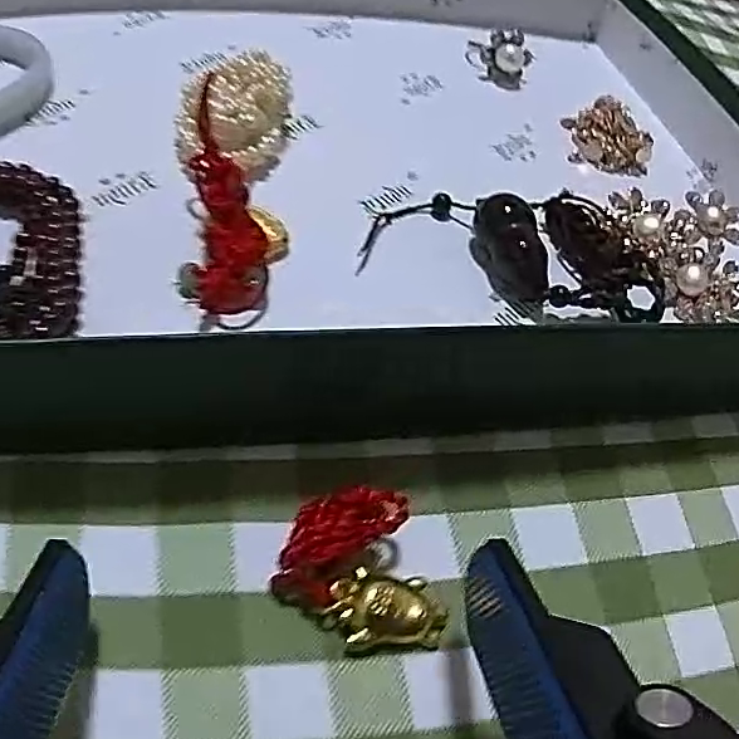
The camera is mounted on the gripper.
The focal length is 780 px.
Prompt: How much length does the gold charm @ x=380, y=610 have?
Response: 0.022 m

Prompt: Estimate the distance between the camera and the gold charm @ x=380, y=610.
Response: 0.131 m

